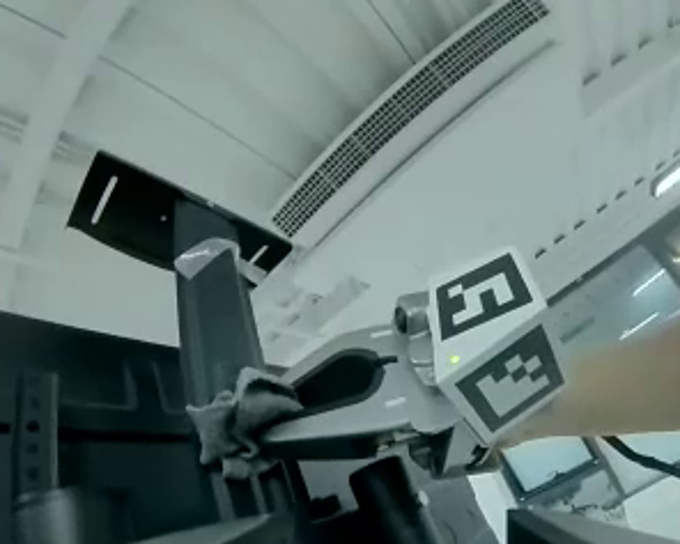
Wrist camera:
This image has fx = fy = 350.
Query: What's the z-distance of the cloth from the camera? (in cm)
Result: 18.8 cm.
